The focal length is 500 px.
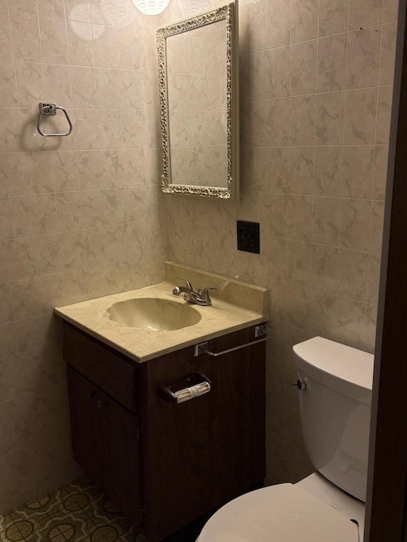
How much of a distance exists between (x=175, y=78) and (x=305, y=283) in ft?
3.37

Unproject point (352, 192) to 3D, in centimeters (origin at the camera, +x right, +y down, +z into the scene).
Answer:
(47, -25, 159)

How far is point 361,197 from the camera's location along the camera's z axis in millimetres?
1566

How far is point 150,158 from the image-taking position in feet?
7.42

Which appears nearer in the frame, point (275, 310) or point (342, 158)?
point (342, 158)

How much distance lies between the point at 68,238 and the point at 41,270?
174 mm

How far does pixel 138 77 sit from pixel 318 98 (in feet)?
2.92

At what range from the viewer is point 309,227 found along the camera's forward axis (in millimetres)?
1747

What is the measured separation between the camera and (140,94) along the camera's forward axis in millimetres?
2175

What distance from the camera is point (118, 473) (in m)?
1.94

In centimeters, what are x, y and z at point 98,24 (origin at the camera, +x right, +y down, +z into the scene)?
(-43, -100, 200)

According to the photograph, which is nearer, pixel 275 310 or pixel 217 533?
pixel 217 533

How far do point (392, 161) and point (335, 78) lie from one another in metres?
1.20

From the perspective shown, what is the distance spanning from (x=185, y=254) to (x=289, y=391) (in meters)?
0.78

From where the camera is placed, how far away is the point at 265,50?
176 cm

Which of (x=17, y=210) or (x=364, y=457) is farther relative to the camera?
(x=17, y=210)

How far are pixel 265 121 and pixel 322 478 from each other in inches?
49.0

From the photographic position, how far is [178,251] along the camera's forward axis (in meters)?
2.35

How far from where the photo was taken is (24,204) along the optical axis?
6.41 feet

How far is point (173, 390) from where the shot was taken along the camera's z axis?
173 cm

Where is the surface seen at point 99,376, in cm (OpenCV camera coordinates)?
(-39, 40, 189)
